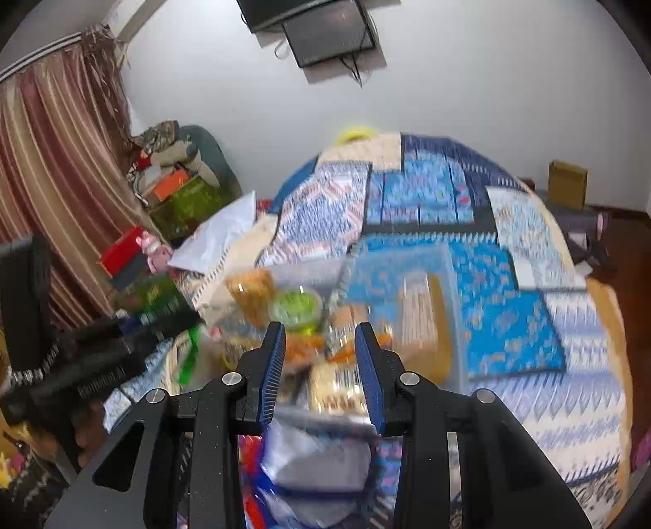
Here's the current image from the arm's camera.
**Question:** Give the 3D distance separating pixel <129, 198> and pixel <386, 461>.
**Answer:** 197.8 cm.

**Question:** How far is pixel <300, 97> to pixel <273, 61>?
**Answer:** 26.7 cm.

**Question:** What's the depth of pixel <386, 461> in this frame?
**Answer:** 15.7 cm.

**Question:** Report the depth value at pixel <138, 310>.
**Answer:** 14.8 cm.

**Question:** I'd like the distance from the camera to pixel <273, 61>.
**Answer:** 103.3 cm.

